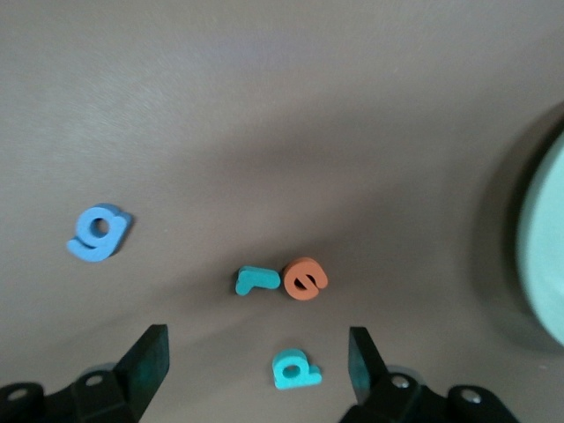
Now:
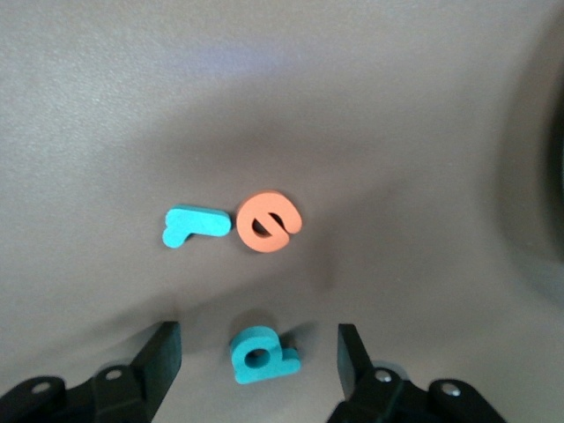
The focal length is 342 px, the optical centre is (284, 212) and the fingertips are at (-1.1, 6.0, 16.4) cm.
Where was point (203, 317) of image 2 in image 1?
[257, 342]
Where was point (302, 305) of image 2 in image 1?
[325, 335]
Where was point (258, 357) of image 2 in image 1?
[292, 370]
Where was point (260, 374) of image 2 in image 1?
[293, 382]
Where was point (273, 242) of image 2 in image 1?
[308, 294]
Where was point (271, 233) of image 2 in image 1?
[307, 288]
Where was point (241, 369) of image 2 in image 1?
[279, 379]
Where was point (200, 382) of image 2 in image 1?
[250, 387]
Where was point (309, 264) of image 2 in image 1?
[332, 308]
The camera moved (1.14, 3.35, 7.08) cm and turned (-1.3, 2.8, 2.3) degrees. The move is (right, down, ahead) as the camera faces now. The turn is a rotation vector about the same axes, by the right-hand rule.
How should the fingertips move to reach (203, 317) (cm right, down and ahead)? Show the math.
Same point in image 1: (257, 342)
Lens distortion: small
With the camera's turn undone = (257, 342) rotated by (1.3, -2.8, -2.3) degrees = (245, 335)
Parallax in x = 245 - 203 = 42 px
Pixels from centre = 245 - 284 = -39 px
Depth = (focal length * move right - pixels from centre * move ahead) / parallax = (342 * 1.14 - (-39) * 7.08) / 42 = (389.88 - (-276.12)) / 42 = 666 / 42 = 15.9 cm
Right of the camera = (x - centre x) * depth / focal length = (203 - 284) * 15.9 / 342 = -3.8 cm
Down from the camera = (y - centre y) * depth / focal length = (317 - 212) * 15.9 / 342 = 4.9 cm
From the fingertips = (right, down, depth) - fingertips = (-3.8, 4.9, 15.9) - (-1.1, 6.0, 16.4) = (-2.7, -1.1, -0.5) cm
Between the fingers? maybe
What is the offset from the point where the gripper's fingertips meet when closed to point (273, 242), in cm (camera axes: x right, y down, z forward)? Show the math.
Same point in image 1: (308, 294)
Lens distortion: small
With the camera's turn undone = (308, 294) rotated by (1.3, -2.8, -2.3) degrees = (294, 285)
Parallax in y = 285 - 242 = 43 px
Pixels from centre = 285 - 212 = 73 px
Depth = (focal length * move down - pixels from centre * move ahead) / parallax = (342 * 3.35 - 73 * 7.08) / 43 = (1145.7 - 516.84) / 43 = 628.86 / 43 = 14.6 cm
Right of the camera = (x - centre x) * depth / focal length = (273 - 284) * 14.6 / 342 = -0.5 cm
Down from the camera = (y - centre y) * depth / focal length = (242 - 212) * 14.6 / 342 = 1.3 cm
From the fingertips = (right, down, depth) - fingertips = (-0.5, 1.3, 14.6) - (-1.1, 6.0, 16.4) = (0.6, -4.7, -1.8) cm
Between the fingers? no
